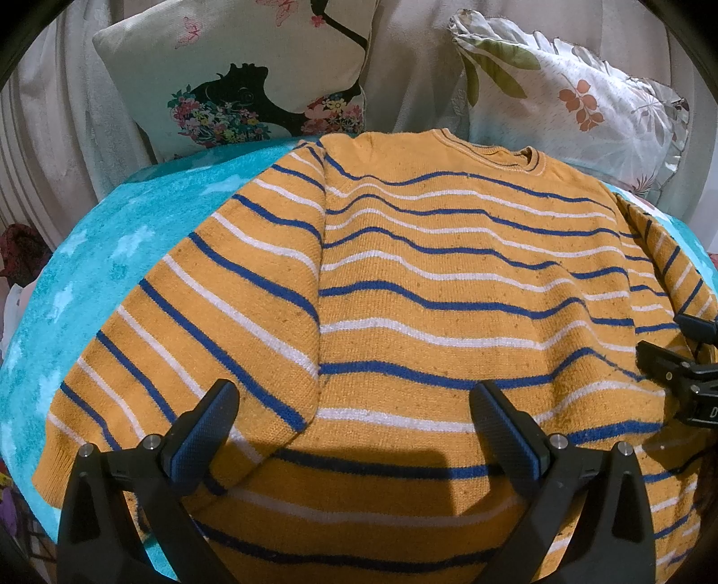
### From this vantage point, how far off is the turquoise blanket at (135, 216)? Answer in mm. Tell me briefly.
Estimated at 227 millimeters.

### Compute the norm of the vector from the turquoise blanket at (135, 216) to the small yellow sweater at (426, 270). Answer in mm. Tell me briefly.
Estimated: 309 millimeters.

### how much further is the surface at (559, 215) than the small yellow sweater at (426, 270) from the cam
Answer in mm. Tell me briefly.
by 27 millimeters

### how far behind the surface at (187, 420), depth-wise, is the surface at (308, 311)? Answer in mm. Tell me briefly.
The surface at (308, 311) is 47 millimeters farther back.

### Under 66 millimeters from the camera, the surface at (431, 437)? (yes/no)
No

### How far away from the viewer does the surface at (239, 322) sit? Answer in mm. Tell me briefly.
Close to 115 millimeters.

